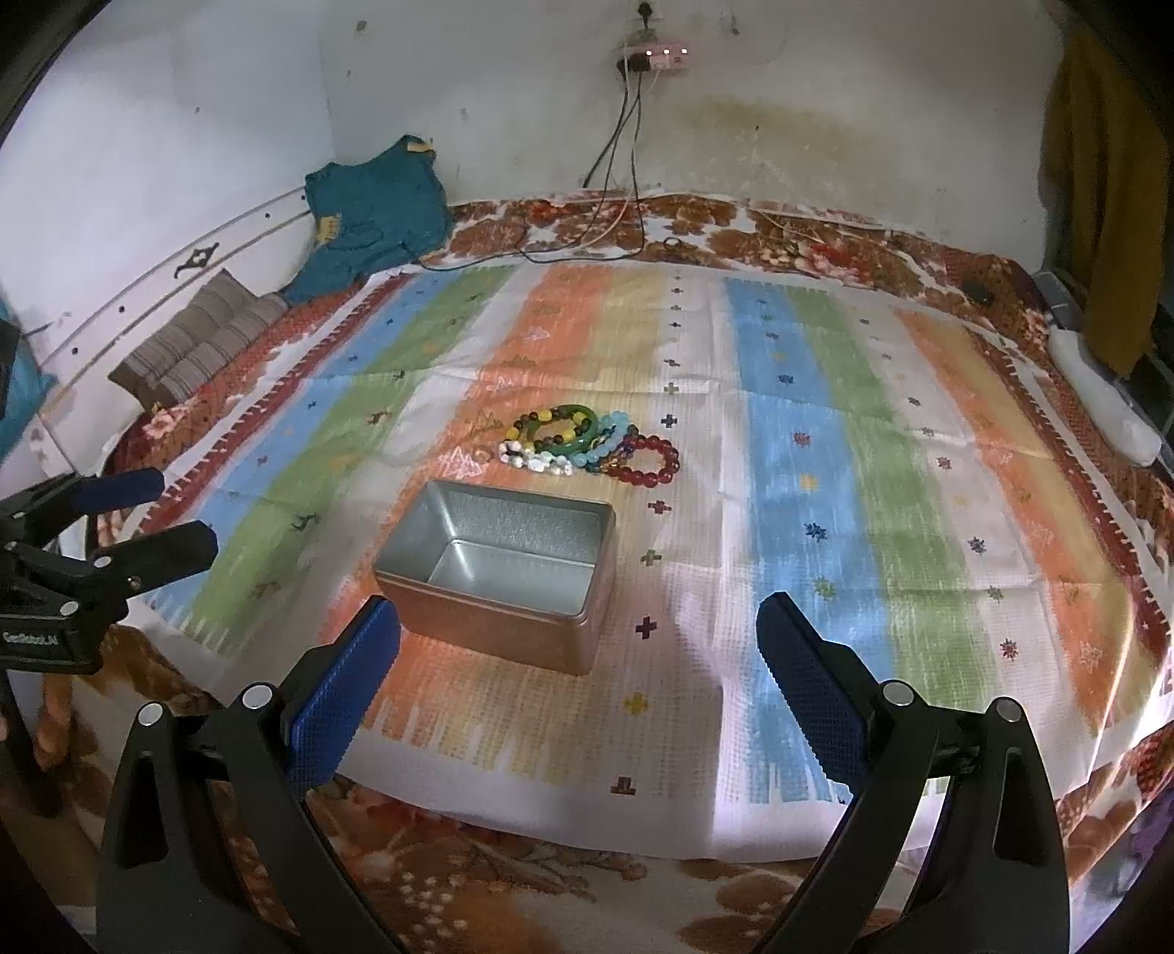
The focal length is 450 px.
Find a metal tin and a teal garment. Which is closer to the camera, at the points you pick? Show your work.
Metal tin: pixel (511, 574), depth ≈ 33.2 cm
Teal garment: pixel (389, 203), depth ≈ 92.5 cm
Comparison: 33.2 < 92.5
Answer: metal tin
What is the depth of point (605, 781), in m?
0.212
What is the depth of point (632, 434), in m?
0.435
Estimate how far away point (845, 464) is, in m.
0.400
